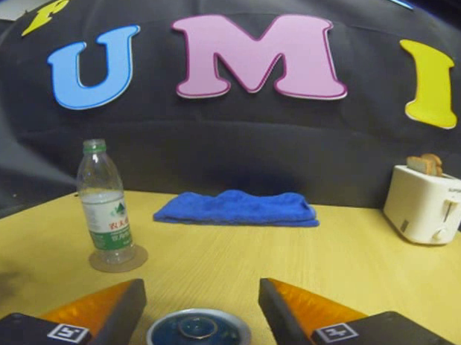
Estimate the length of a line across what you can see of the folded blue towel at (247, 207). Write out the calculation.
Physical span ≈ 33.4 cm
Opposite edges: (162, 206), (314, 209)
Span in the image = √((314 − 162)² + (209 − 206)²) = 152 px
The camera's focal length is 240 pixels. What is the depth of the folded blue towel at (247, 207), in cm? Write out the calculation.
Depth = focal length × physical span ÷ span in the image = 240 × 33.4 ÷ 152 = 52.7 cm
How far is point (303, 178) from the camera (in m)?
0.542
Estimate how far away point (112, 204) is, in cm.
31.2
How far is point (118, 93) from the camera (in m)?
0.535
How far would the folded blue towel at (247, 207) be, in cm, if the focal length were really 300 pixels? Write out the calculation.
Depth = focal length × physical span ÷ span in the image = 300 × 33.4 ÷ 152 = 65.9 cm
